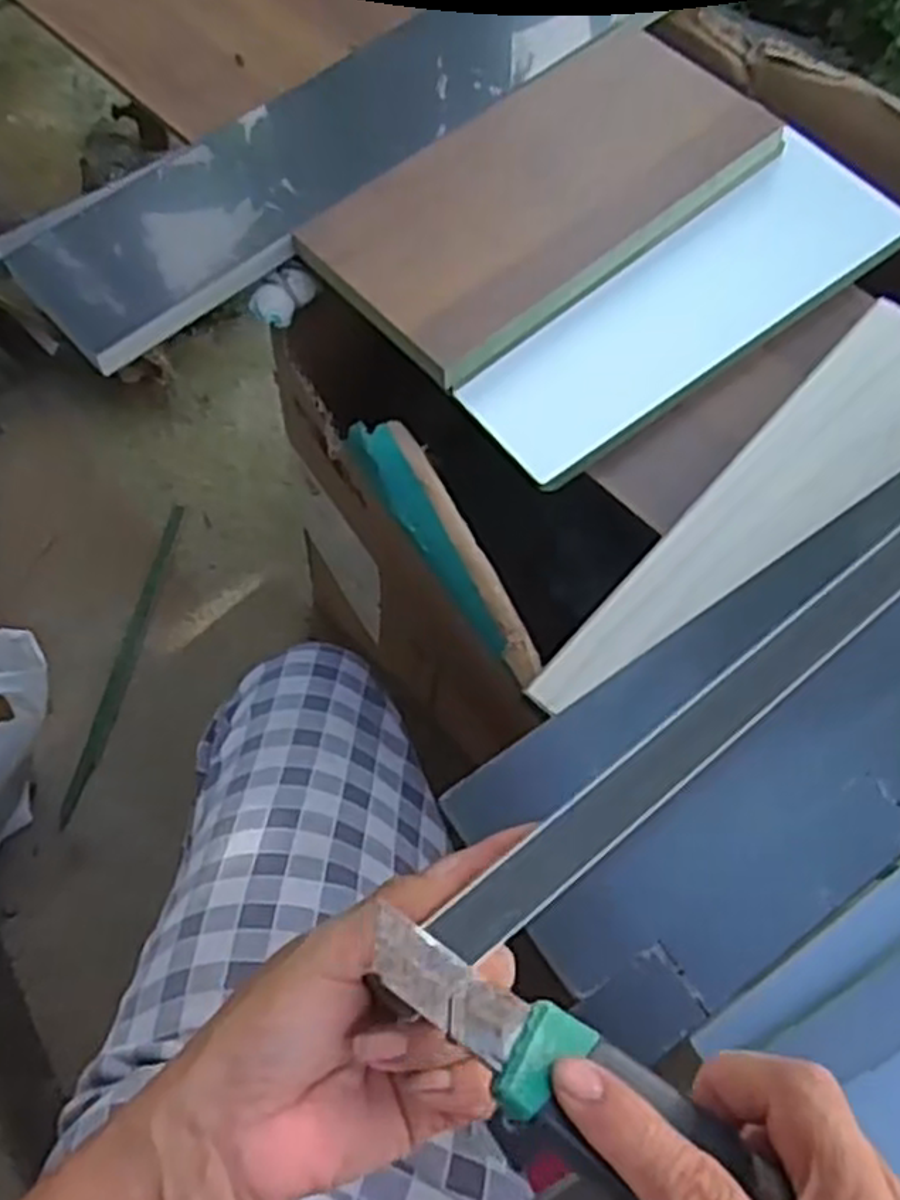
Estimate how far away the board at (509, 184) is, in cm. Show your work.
Edges: (367, 320), (709, 73)
Real size ≈ 24.5 cm
Size in pixels = √((709 - 367)² + (320 - 73)²) = 422 px
Focal length ≈ 950 px
Depth = focal length × real size / size in pixels = 950 × 24.5 / 422 = 55.2 cm
